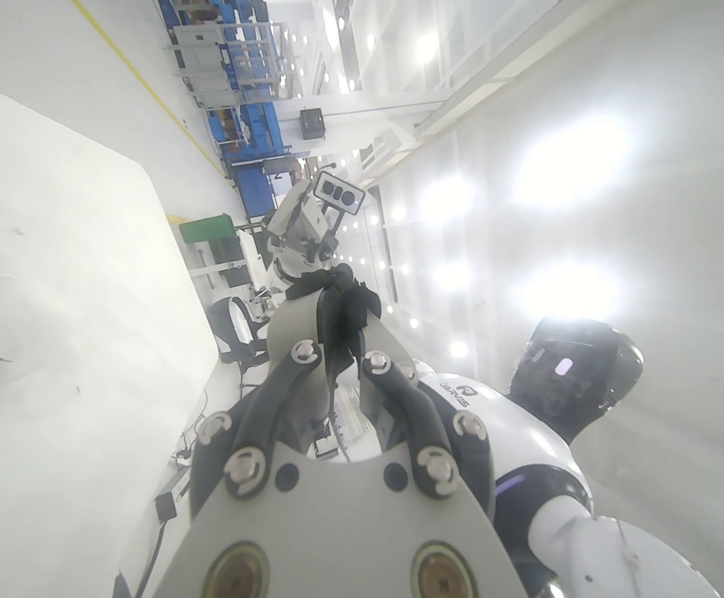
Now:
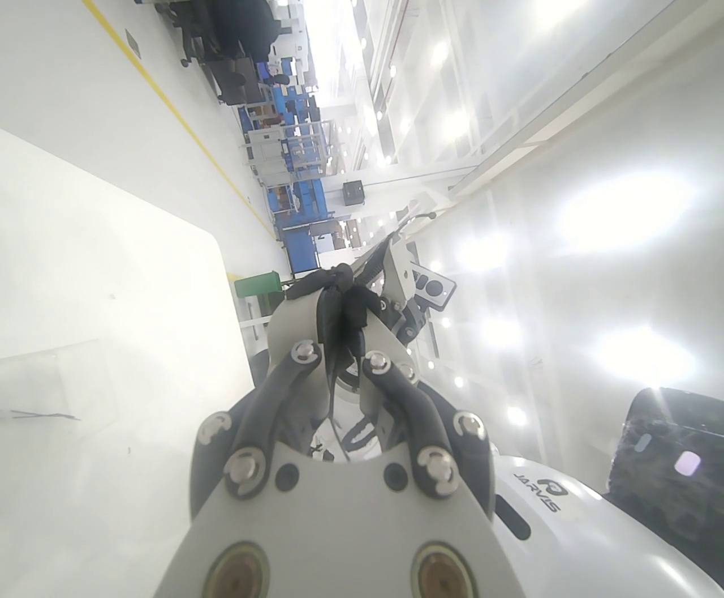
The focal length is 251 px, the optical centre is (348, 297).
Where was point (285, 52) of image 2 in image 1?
out of view
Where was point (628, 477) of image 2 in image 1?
[523, 380]
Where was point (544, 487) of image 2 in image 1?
[460, 391]
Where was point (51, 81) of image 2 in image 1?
out of view
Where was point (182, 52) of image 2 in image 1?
out of view
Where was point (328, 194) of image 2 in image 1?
[283, 123]
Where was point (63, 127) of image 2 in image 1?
out of view
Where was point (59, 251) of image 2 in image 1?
out of view
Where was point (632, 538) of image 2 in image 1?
[516, 419]
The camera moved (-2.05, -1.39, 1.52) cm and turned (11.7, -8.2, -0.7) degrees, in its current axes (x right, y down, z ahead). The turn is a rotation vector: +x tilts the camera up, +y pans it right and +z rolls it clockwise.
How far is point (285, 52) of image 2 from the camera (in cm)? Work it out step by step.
In image 1: out of view, so can't triangulate
Depth ≈ 370.7 cm
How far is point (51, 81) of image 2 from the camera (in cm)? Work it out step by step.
In image 1: out of view, so can't triangulate
Depth ≈ 108.8 cm
